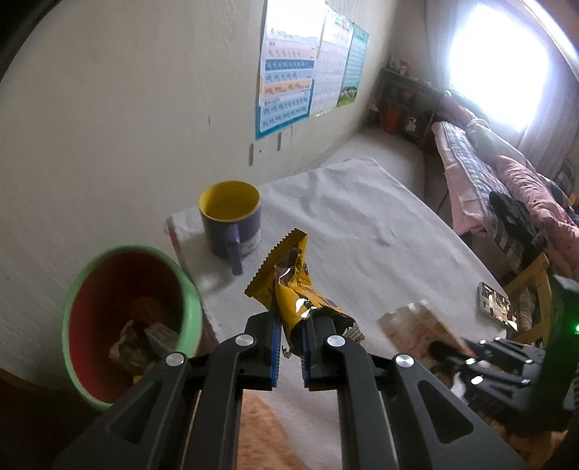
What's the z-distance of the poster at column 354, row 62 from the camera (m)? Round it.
1.01 meters.
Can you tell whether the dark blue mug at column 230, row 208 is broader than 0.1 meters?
No.
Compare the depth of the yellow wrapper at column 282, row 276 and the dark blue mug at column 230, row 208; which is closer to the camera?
The yellow wrapper.
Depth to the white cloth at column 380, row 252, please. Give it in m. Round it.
0.36 meters.
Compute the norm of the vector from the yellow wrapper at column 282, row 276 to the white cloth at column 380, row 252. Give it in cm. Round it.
30 centimeters.
